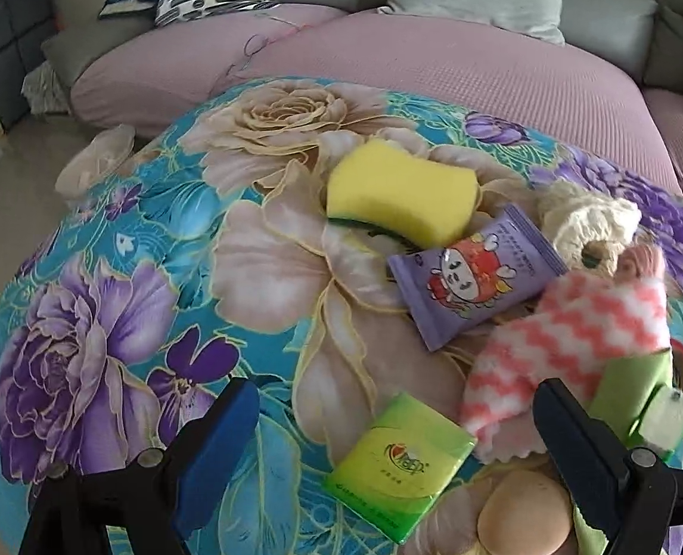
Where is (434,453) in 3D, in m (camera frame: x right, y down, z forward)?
(0.040, 0.081, 0.150)

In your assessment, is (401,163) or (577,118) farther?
(577,118)

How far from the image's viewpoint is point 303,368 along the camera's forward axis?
0.204 meters

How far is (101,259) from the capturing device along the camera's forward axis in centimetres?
26.0

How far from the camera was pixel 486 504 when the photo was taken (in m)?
0.145

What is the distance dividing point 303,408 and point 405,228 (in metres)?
0.127

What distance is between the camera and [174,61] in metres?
0.659

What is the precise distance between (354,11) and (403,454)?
3.645ft

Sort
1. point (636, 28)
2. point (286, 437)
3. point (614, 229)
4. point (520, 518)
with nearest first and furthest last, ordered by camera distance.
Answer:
point (520, 518), point (286, 437), point (614, 229), point (636, 28)

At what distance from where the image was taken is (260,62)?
53.8 centimetres

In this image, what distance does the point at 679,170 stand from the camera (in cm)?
34.7

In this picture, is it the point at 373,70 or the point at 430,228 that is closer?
the point at 430,228

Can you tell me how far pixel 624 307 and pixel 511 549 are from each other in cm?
12.7

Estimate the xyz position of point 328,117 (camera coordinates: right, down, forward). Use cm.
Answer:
(-1.7, -16.5, 35.3)

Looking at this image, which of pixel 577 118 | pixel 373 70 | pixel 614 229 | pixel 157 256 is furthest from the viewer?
pixel 373 70

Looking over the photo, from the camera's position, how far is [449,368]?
195mm

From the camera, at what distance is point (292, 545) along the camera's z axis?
0.470ft

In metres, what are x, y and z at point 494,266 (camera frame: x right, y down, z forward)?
(0.090, -0.007, 0.203)

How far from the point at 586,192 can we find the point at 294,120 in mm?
282

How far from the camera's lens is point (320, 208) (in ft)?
0.881

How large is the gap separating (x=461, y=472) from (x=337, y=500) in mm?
65

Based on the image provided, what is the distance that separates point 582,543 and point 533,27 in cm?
81.6
